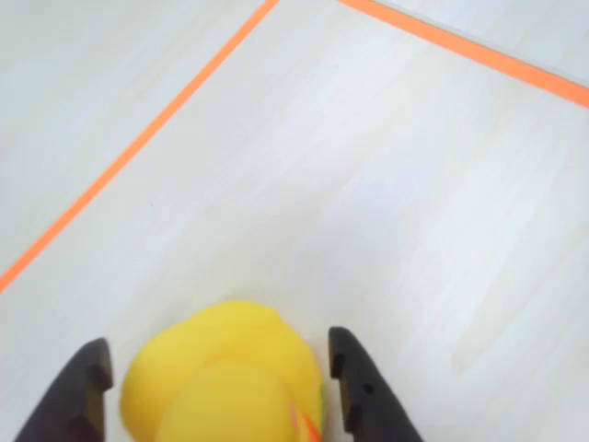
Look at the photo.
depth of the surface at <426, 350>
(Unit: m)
About 0.114 m.
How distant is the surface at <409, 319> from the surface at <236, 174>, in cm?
Estimated: 10.8 cm.
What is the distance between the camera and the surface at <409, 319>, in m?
About 0.120 m from the camera.
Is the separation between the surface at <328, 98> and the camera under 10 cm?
no
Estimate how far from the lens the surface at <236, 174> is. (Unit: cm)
About 16.9 cm from the camera.
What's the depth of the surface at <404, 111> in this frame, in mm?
Around 163 mm.
